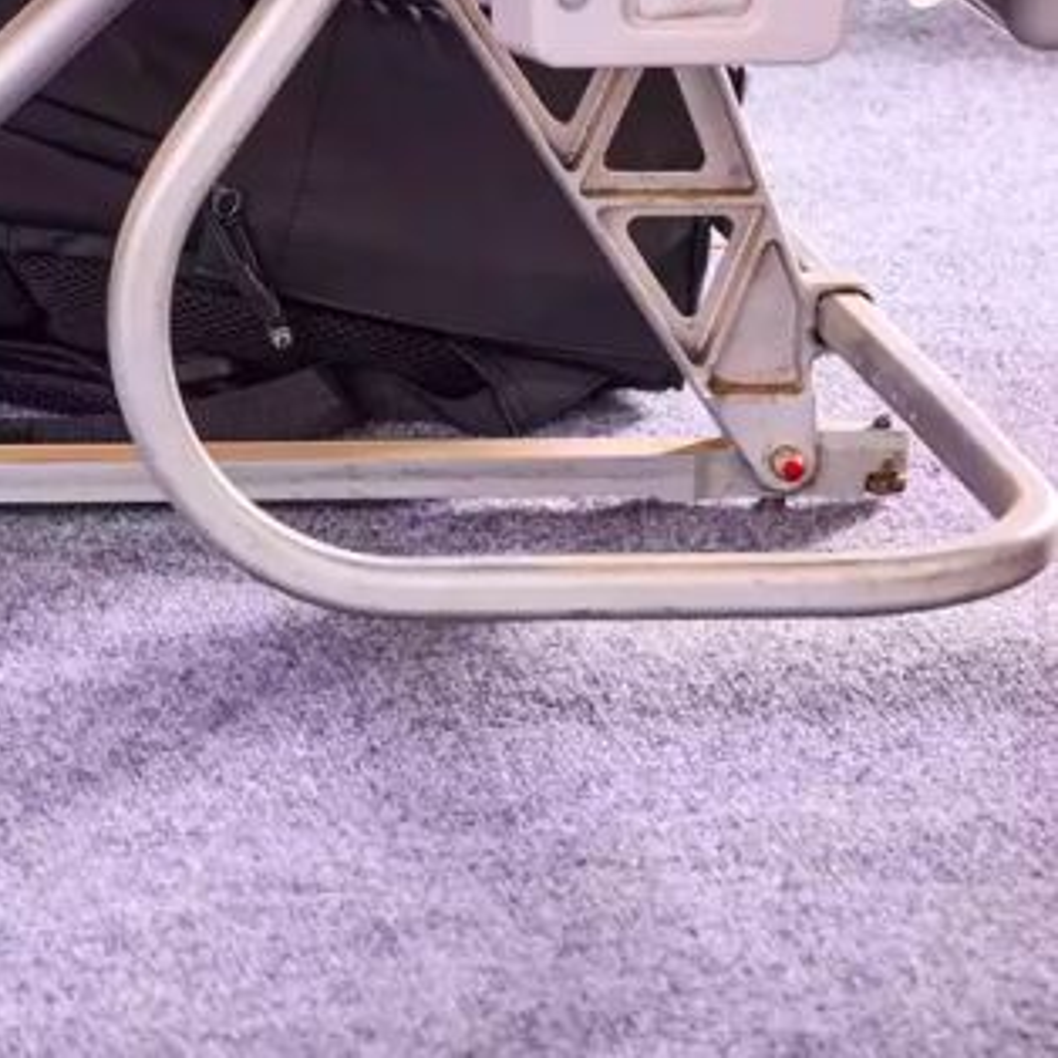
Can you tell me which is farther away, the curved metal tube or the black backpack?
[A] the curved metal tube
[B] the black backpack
[B] the black backpack
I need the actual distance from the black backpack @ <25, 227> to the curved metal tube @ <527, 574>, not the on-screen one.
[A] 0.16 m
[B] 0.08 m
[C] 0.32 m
[C] 0.32 m
